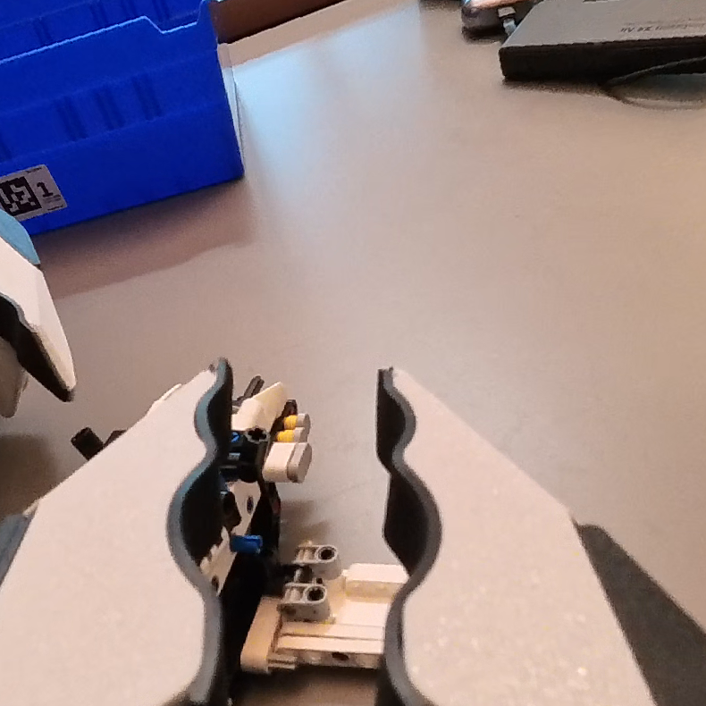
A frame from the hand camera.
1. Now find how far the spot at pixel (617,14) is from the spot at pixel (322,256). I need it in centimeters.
23.9
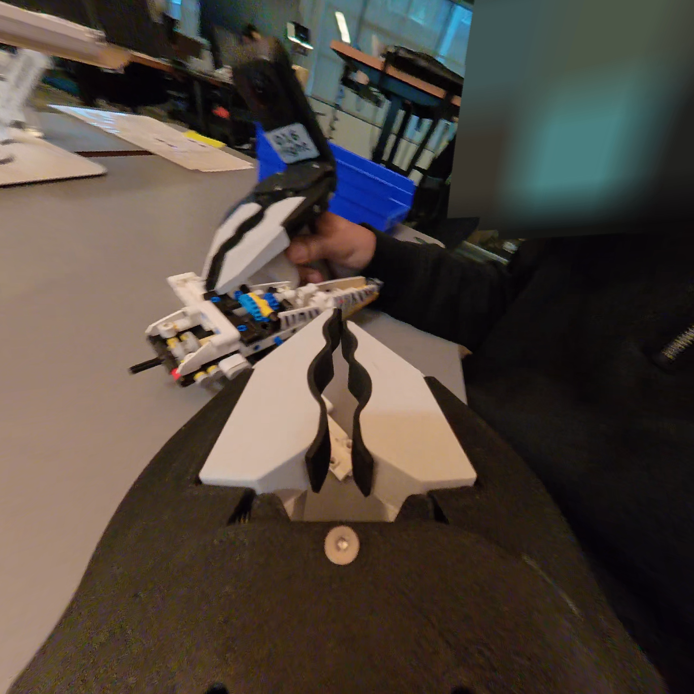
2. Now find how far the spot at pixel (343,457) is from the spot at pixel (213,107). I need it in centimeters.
317.5
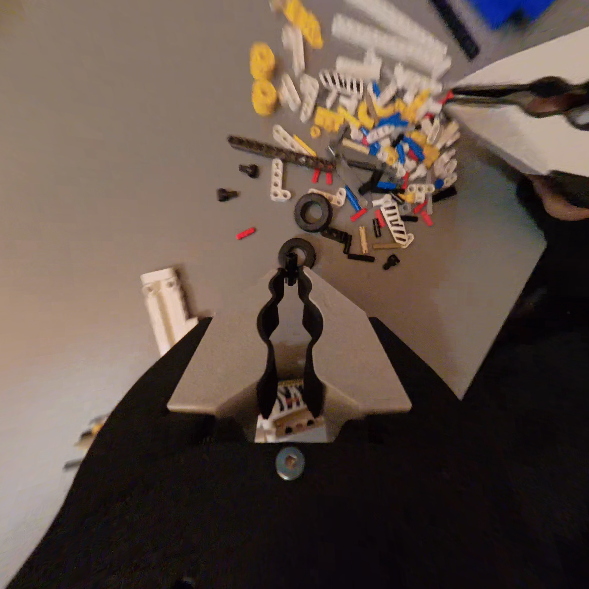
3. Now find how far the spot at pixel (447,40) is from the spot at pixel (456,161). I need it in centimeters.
11.0
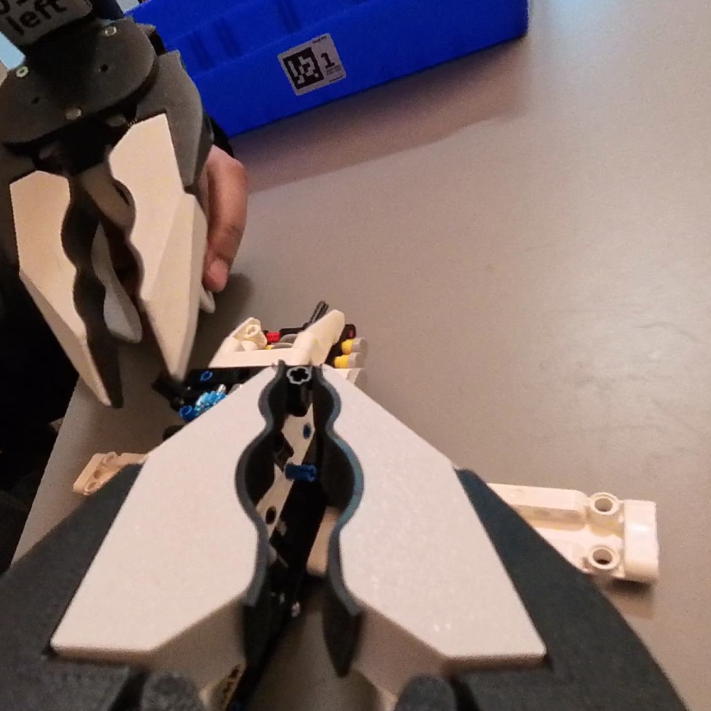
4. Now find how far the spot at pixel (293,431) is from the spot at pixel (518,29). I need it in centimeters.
30.4
